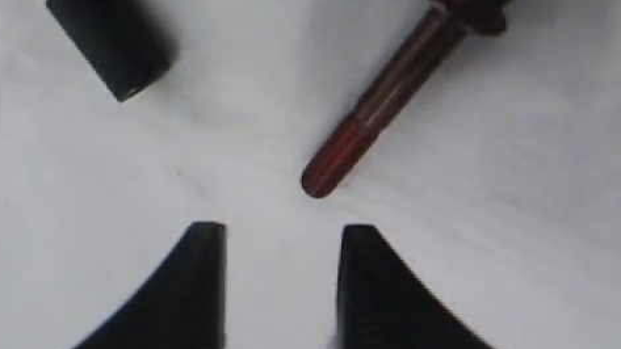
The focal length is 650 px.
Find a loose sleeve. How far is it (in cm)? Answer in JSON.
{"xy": [110, 38], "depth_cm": 16.7}
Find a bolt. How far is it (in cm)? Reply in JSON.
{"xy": [406, 78], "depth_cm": 14.2}
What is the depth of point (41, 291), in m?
0.24
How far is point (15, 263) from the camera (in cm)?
24.3
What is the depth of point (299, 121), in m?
0.17
